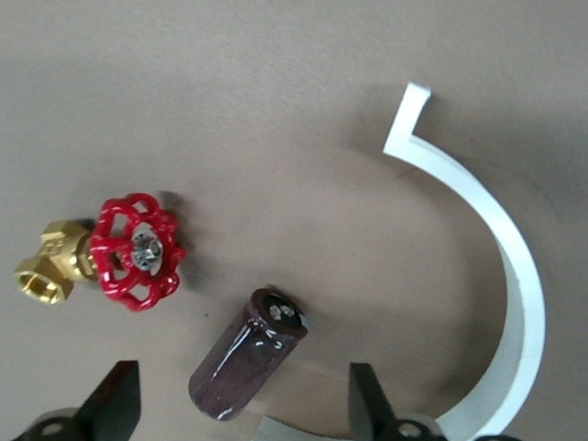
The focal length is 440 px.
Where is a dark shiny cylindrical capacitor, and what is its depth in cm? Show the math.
Location: (248, 352)
Edge pixels: (200, 410), (290, 300)
Apparent span = √((290 - 200)² + (410 - 300)²) = 142 px
Real span ≈ 6.6 cm
Depth = focal length × real span / apparent span = 440 × 6.6 / 142 = 20.5 cm
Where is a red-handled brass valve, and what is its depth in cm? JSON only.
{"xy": [108, 256], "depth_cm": 17.3}
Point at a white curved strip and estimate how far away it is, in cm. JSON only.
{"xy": [512, 290], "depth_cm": 17.4}
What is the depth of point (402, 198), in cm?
18.4
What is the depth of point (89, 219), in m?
0.225
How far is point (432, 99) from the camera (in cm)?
17.2
